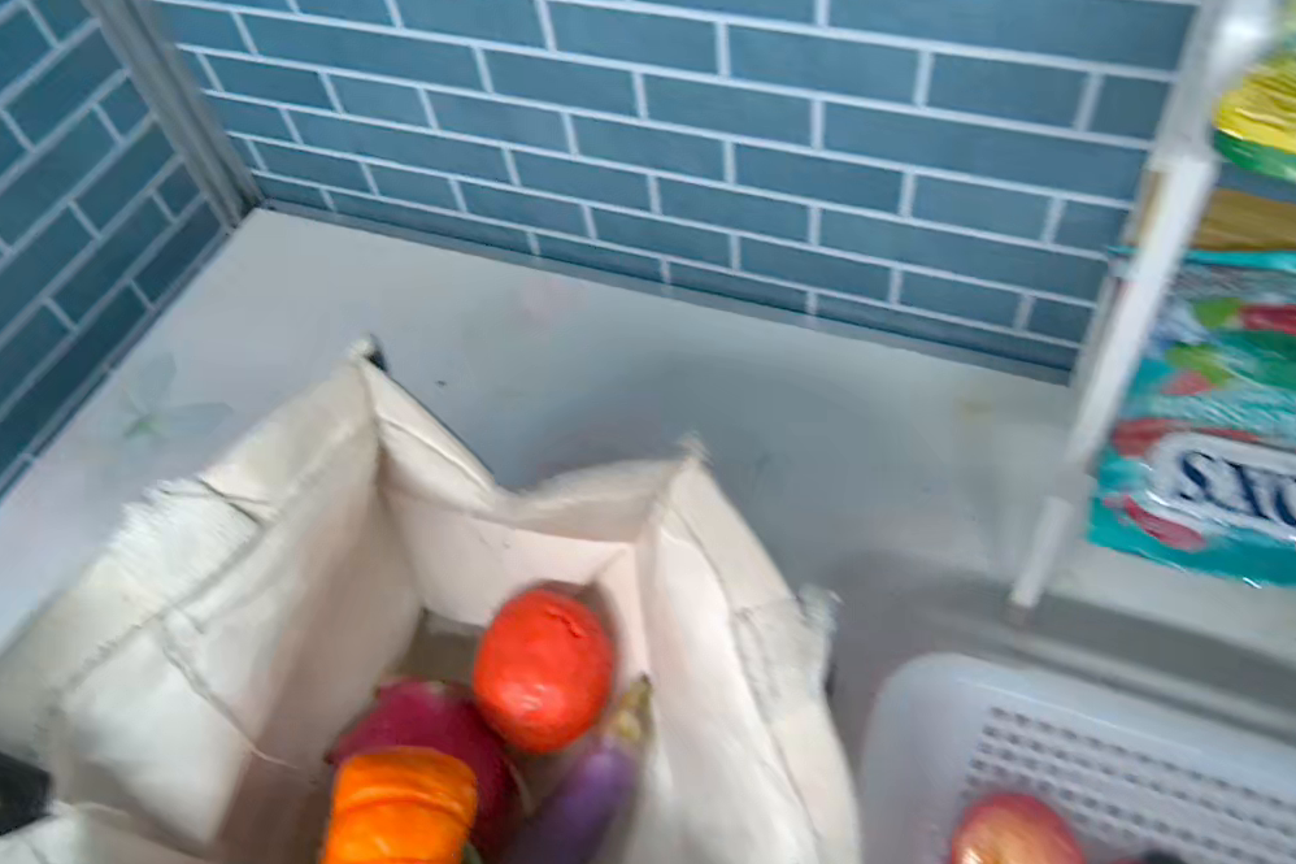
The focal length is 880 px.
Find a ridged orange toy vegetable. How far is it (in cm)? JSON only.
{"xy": [405, 795], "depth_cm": 35.4}
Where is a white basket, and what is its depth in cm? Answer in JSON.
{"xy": [1279, 821], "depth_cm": 38.2}
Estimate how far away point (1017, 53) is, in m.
0.491
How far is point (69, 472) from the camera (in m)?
0.663
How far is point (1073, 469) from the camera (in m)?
0.402
